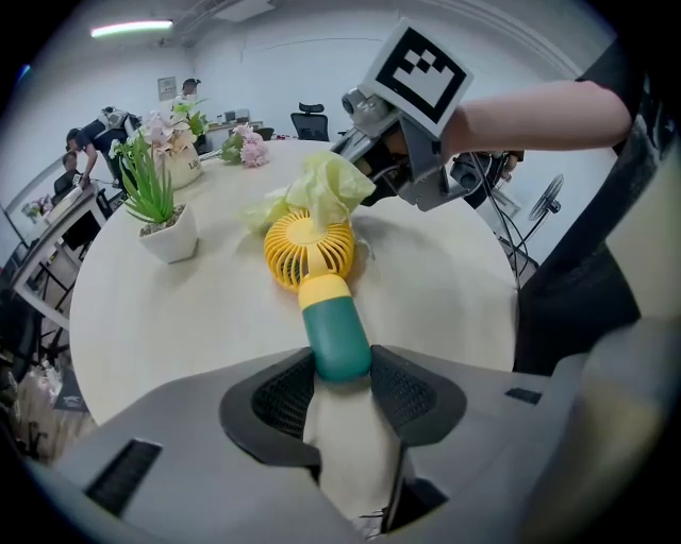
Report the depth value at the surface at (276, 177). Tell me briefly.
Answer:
Maybe 29.6cm.
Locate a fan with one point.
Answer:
(309, 251)
